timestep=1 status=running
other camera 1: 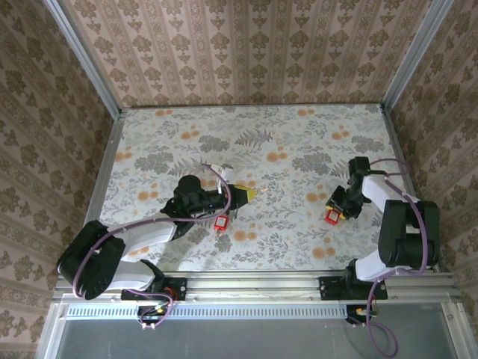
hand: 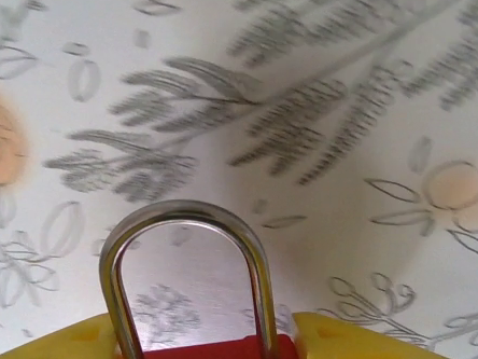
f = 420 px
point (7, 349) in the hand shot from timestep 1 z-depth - 130 mm
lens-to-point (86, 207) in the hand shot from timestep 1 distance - 97 mm
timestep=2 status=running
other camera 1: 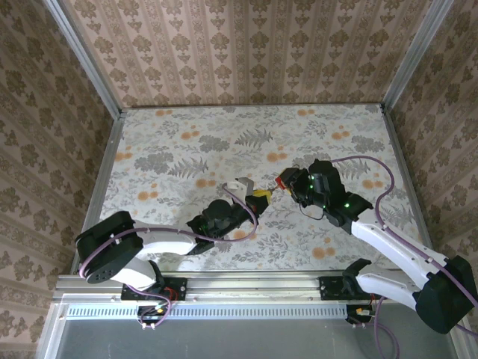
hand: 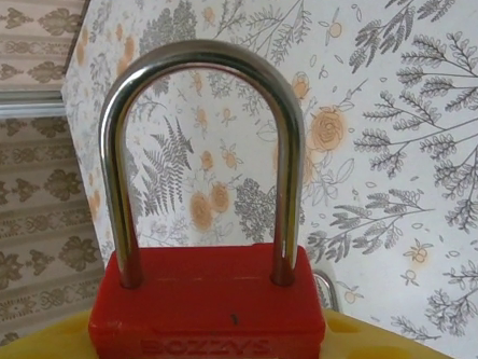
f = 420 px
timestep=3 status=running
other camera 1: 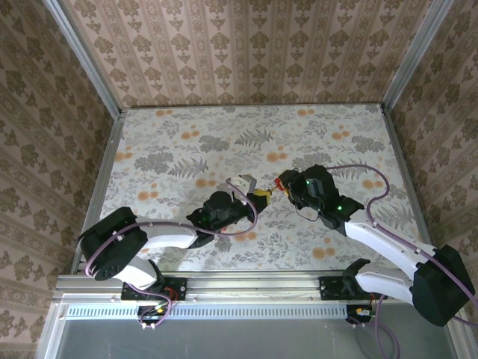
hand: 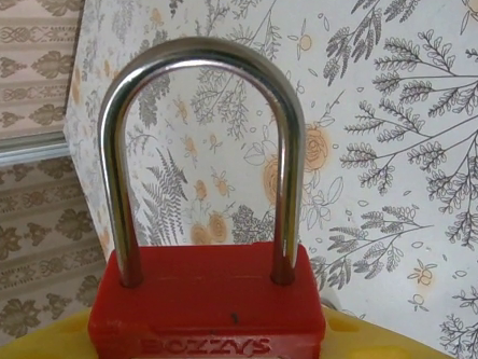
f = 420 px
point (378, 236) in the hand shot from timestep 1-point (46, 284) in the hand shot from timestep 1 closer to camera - point (378, 236) in the hand shot from timestep 1
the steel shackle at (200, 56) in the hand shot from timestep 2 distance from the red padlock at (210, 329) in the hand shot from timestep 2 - 43 mm
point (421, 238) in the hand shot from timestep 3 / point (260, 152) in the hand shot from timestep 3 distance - 131 mm
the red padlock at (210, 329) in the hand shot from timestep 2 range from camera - 68 mm
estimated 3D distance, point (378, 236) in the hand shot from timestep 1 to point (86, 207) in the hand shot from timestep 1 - 66 mm
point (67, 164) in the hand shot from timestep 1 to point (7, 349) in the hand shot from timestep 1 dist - 78 mm
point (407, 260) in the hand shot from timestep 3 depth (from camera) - 232 mm
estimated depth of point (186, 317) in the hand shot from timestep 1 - 110 mm
